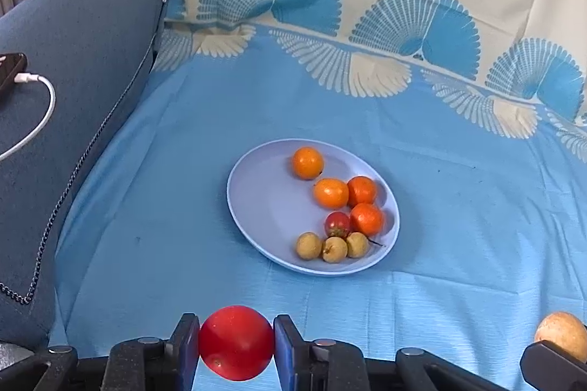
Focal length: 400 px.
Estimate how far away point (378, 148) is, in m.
0.53
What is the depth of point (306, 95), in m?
0.58
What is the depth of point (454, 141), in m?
0.56
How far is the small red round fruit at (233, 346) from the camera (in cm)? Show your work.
Actual size ≈ 2.6 cm
Opposite edges: (217, 374), (255, 310)
Size in pixels = √((255 − 217)² + (374 − 310)²) = 74 px
Distance from the camera = focal length × actual size ÷ size in pixels = 400 × 2.6 ÷ 74 = 14.1 cm
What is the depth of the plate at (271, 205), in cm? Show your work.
Actual size ≈ 19.6 cm
Opposite edges: (233, 167), (392, 247)
Size in pixels = √((392 − 233)² + (247 − 167)²) = 178 px
Distance from the camera = focal length × actual size ÷ size in pixels = 400 × 19.6 ÷ 178 = 44.0 cm
